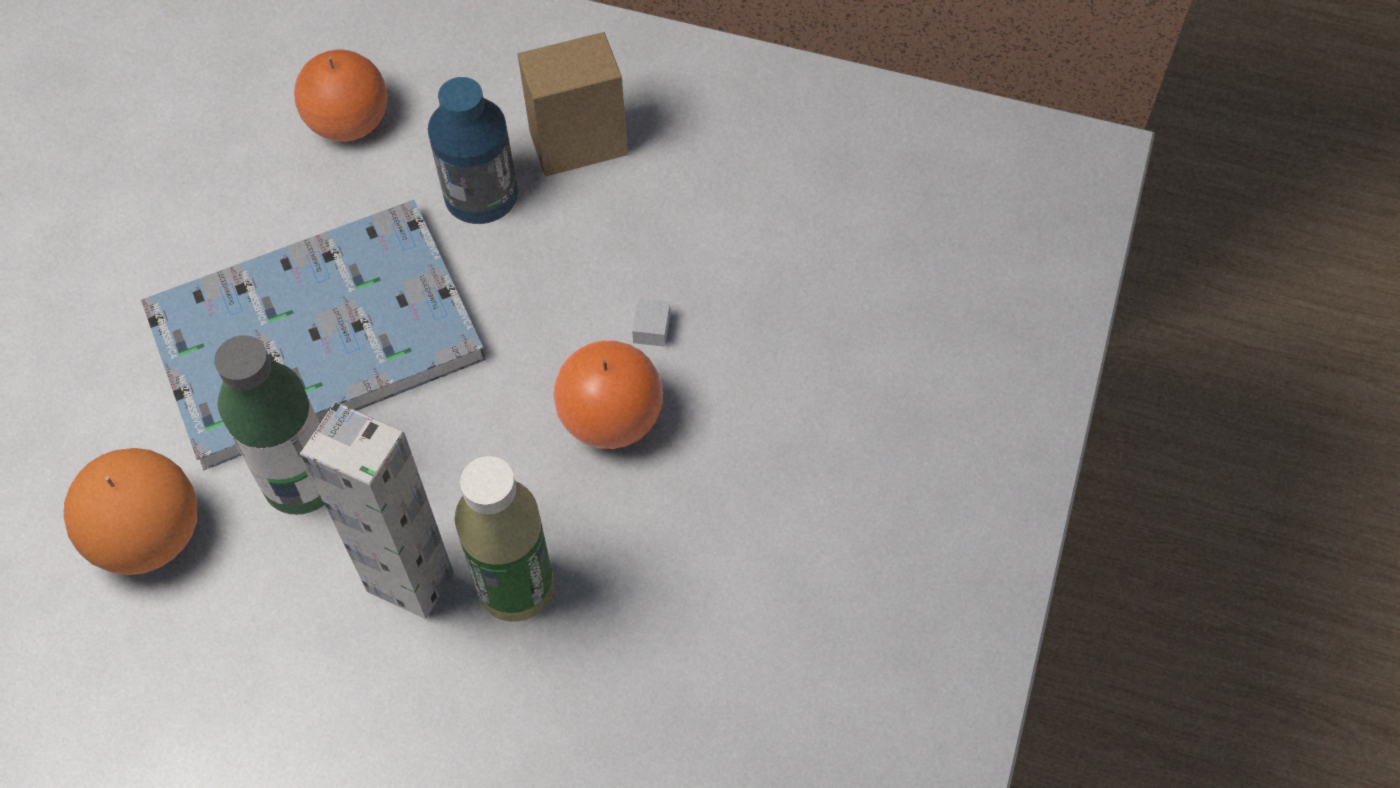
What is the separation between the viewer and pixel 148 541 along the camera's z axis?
1.002 m

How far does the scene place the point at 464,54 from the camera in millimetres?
1262

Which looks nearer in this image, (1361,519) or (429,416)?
(429,416)

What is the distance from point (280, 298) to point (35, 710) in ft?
1.033

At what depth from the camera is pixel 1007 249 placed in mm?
1169

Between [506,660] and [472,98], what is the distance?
376mm

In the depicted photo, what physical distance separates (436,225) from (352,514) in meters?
0.325

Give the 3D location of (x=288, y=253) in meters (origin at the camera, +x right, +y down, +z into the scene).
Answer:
(-0.291, -0.100, 1.151)

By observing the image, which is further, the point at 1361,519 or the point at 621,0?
the point at 1361,519

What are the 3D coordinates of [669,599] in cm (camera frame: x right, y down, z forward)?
(-1.9, 13.1, 103.9)

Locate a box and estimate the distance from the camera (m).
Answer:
(574, 103), 1.143 m

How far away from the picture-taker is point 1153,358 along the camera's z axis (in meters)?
1.835

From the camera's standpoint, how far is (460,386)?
3.664ft

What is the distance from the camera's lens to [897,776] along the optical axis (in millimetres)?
982

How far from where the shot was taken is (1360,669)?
1.654 meters

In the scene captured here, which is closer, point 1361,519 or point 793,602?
point 793,602

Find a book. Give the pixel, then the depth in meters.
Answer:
[319, 321], 1.123 meters

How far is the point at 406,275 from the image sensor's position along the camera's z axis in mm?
1142

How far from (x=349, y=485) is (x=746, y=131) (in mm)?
479
